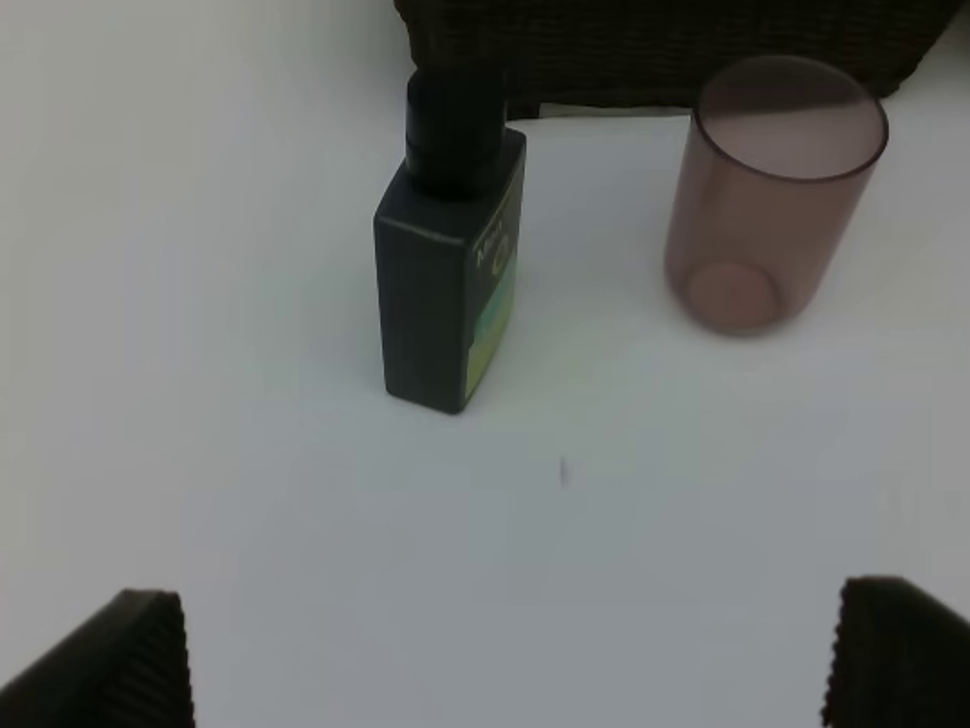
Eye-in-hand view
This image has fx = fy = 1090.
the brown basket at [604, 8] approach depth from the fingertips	38.7 cm
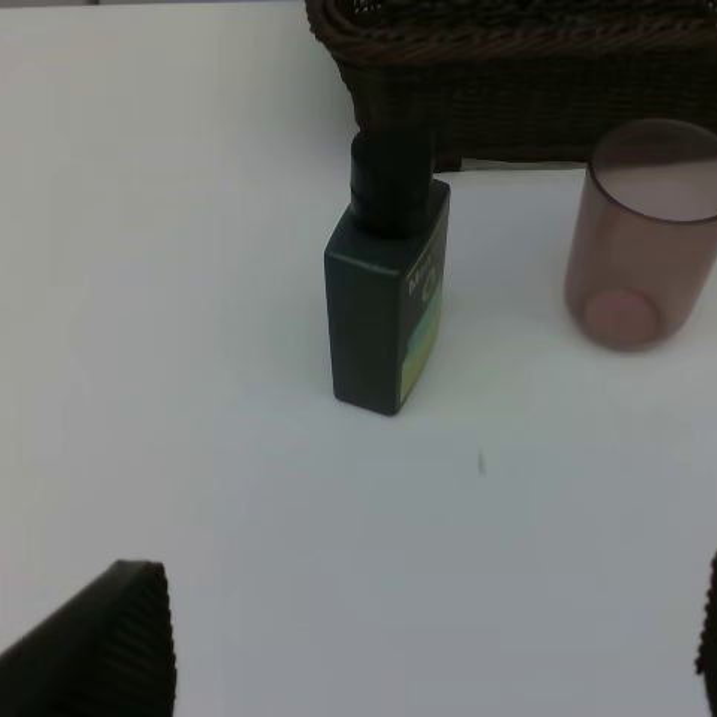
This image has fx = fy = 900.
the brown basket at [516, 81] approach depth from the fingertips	38.7 cm
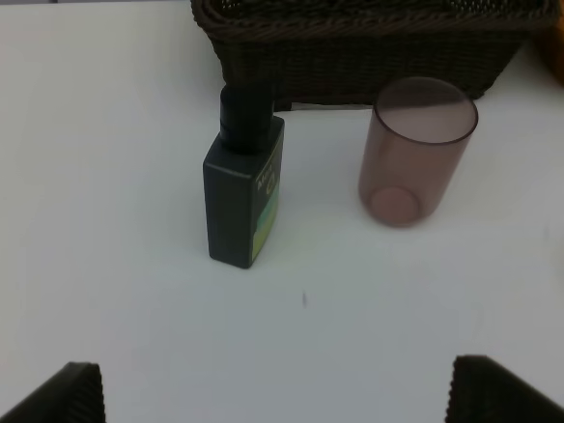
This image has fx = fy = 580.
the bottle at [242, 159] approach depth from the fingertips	23.3 cm
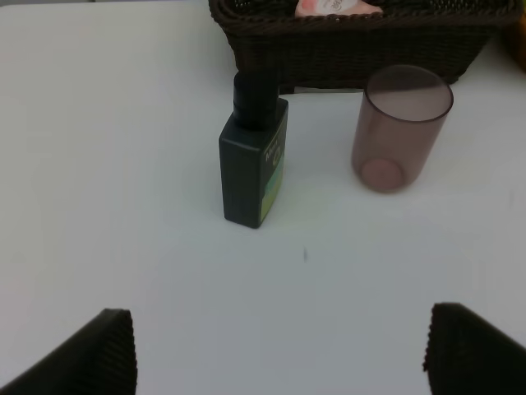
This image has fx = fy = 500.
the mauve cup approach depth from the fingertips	31.3 cm
